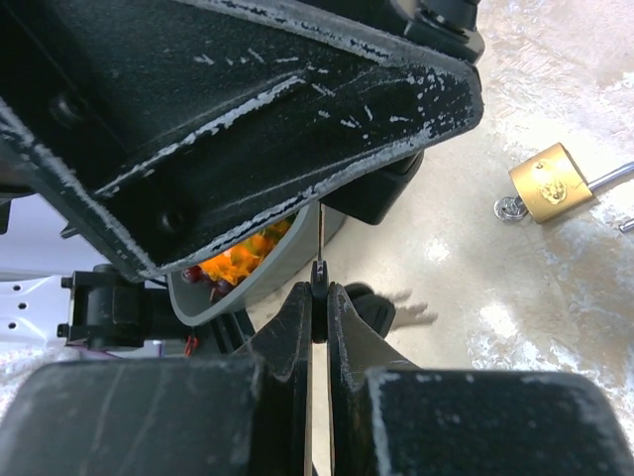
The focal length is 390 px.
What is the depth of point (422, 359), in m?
0.271
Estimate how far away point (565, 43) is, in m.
0.230
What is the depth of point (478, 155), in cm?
26.1
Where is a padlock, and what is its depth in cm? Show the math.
Location: (551, 185)
Edges: (545, 149), (573, 206)
Apparent size = √((573 - 545)² + (206 - 149)²) = 64 px
True size ≈ 3.6 cm
Distance from the camera = focal length × true size / apparent size = 390 × 3.6 / 64 = 21.9 cm
